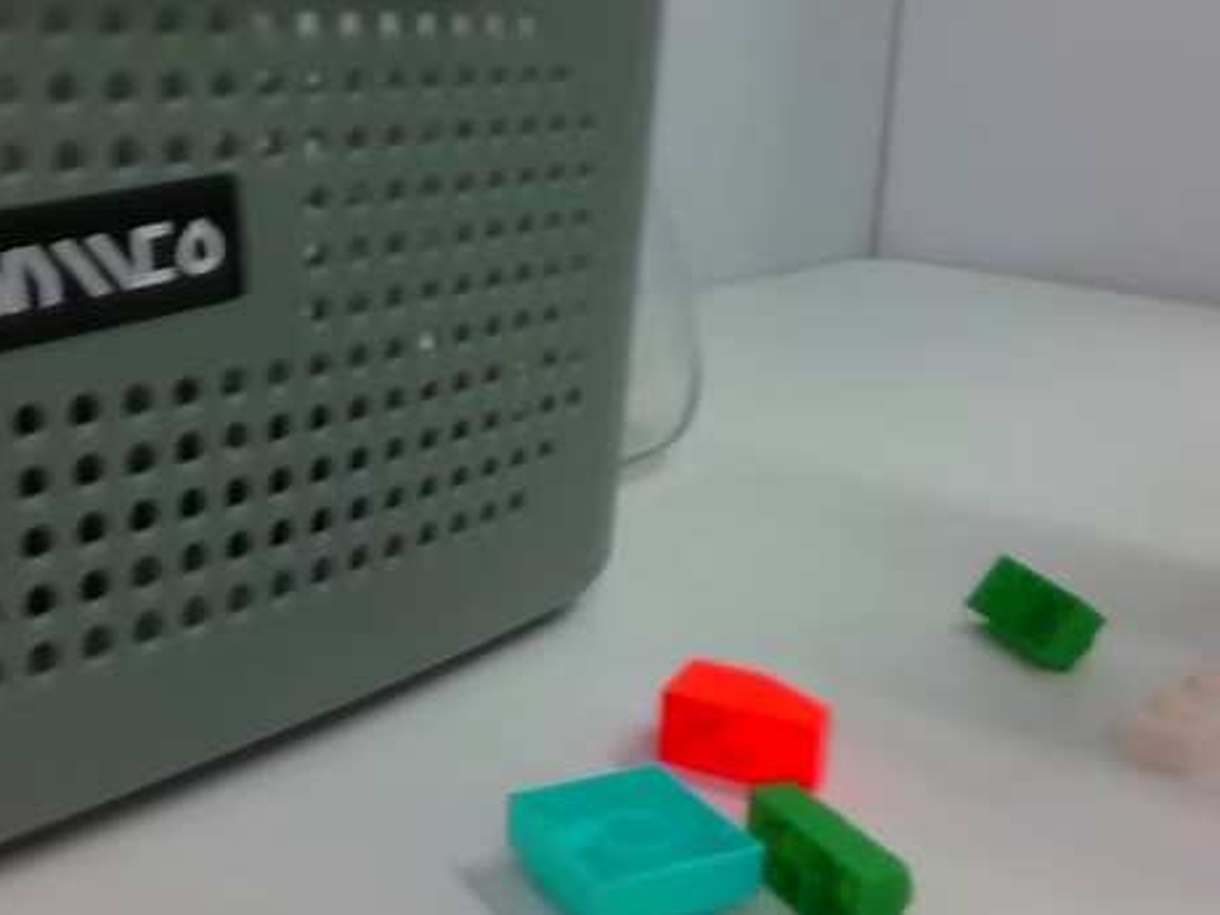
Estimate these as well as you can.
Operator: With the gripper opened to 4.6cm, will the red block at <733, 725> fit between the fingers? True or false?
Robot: true
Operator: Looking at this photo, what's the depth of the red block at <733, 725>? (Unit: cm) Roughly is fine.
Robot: approx. 32cm
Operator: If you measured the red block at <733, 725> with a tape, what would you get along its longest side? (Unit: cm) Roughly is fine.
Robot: approx. 3cm
